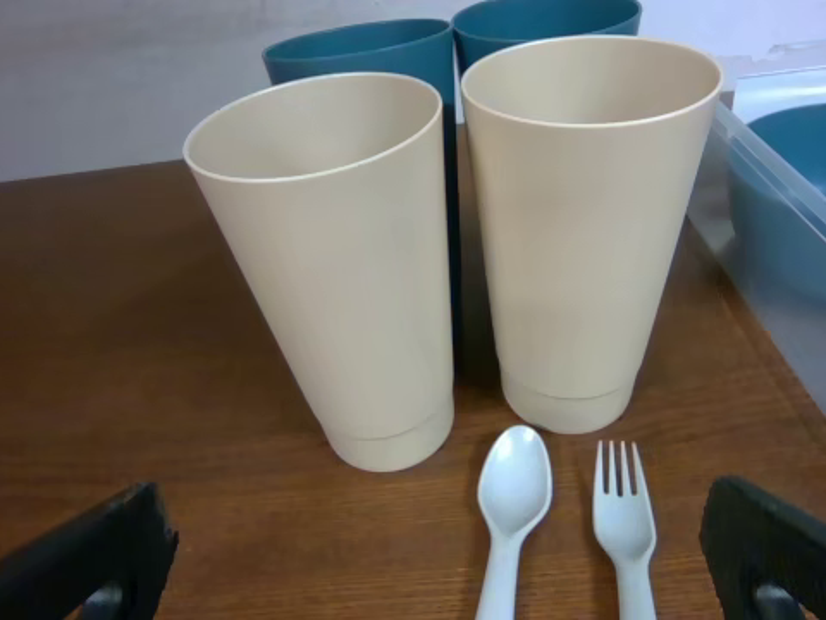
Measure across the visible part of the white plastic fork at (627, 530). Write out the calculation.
Real size ≈ 2.5 cm
Endpoints: (594, 530), (654, 530)
Size in pixels = 654 - 594 = 60 px
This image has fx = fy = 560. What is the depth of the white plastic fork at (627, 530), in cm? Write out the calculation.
Depth = focal length * real size / size in pixels = 560 * 2.5 / 60 = 23.3 cm
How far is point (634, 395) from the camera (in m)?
0.298
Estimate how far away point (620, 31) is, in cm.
24.2
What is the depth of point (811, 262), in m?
0.235
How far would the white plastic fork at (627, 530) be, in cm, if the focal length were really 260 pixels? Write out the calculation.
Depth = focal length * real size / size in pixels = 260 * 2.5 / 60 = 10.8 cm
